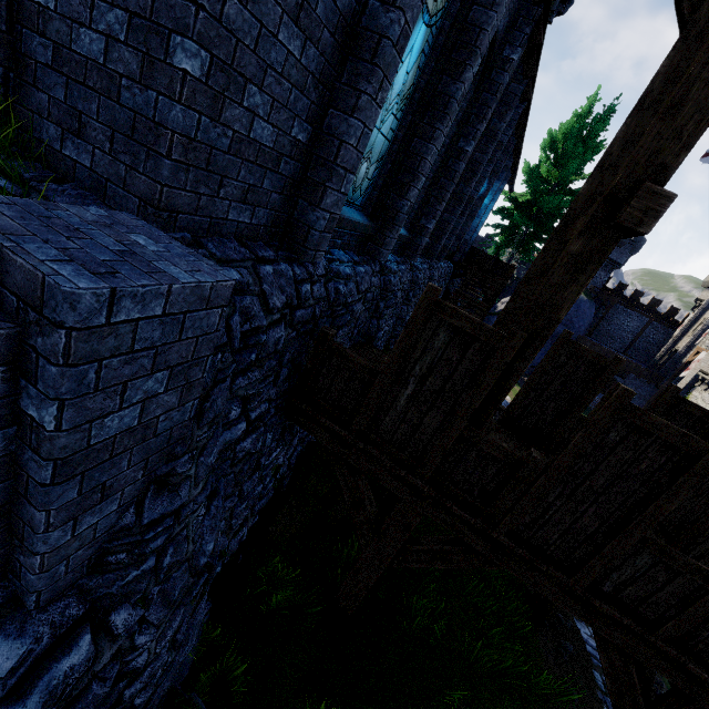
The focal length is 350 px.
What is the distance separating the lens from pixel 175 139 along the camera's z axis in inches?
101

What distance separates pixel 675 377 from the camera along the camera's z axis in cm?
3300

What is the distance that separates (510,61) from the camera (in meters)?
7.94

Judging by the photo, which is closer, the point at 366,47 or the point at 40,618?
the point at 40,618

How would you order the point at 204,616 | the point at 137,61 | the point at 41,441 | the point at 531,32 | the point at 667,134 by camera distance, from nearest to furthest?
1. the point at 41,441
2. the point at 137,61
3. the point at 667,134
4. the point at 204,616
5. the point at 531,32

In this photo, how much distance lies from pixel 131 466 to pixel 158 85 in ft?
8.59

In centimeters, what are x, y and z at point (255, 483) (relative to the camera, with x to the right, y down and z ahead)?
(-137, 178, 490)

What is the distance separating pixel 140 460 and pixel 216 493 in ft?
5.64

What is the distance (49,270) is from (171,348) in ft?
2.31

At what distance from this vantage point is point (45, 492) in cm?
182

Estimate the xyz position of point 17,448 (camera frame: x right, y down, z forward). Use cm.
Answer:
(-170, 47, 179)

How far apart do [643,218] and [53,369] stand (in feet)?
13.4

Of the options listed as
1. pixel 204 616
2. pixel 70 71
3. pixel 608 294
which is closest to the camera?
pixel 70 71

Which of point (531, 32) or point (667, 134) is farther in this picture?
point (531, 32)

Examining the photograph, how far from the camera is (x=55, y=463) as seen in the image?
176cm

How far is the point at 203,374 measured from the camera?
8.05 feet

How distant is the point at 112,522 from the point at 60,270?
1.85 meters

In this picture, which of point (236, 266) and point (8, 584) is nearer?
point (8, 584)

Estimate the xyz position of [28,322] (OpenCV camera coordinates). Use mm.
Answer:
(-1380, -134, 1500)

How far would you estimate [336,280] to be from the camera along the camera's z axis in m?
5.51

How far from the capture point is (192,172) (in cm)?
284

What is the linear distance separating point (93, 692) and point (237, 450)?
2122mm

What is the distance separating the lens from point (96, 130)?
9.13 ft
